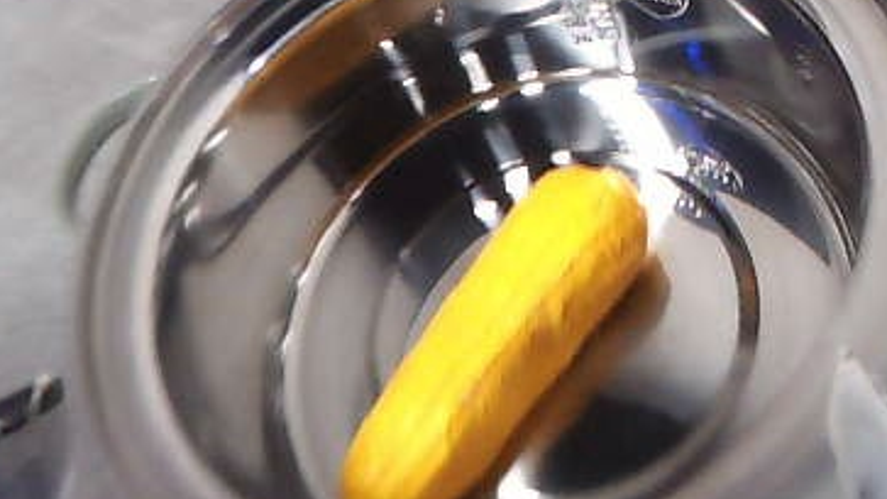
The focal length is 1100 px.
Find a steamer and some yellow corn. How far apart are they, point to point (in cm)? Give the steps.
Steamer: at (507, 238), depth ≈ 33.9 cm
Yellow corn: at (492, 346), depth ≈ 32.1 cm
Offset across the image ≈ 3.1 cm
Depth offset = 33.9 − 32.1 = 1.8 cm
Total distance = √(offset across the image² + depth offset²) = √(3.1² + 1.8²) = 3.6 cm
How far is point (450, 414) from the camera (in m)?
0.313
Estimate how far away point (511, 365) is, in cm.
32.2
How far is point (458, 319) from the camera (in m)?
0.328
